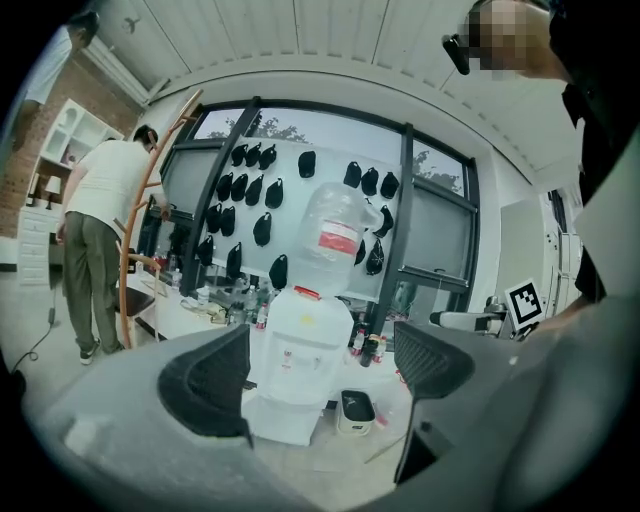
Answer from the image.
### How far from the camera would you say the dispenser seen at (298, 375) is?
A) 0.498 m
B) 0.826 m
A

### How far does the camera sit from point (332, 163)?
A) 1.191 m
B) 0.567 m
C) 0.270 m
D) 0.129 m
A

### Is point (356, 130) at less than 0.5 m from the camera?
A) No
B) Yes
A

### Estimate depth: point (419, 315).
A) 4.791 m
B) 2.439 m
C) 1.241 m
C

### Identify whichever of point (295, 258) and point (348, 177) lies farther from the camera.
A) point (348, 177)
B) point (295, 258)
A

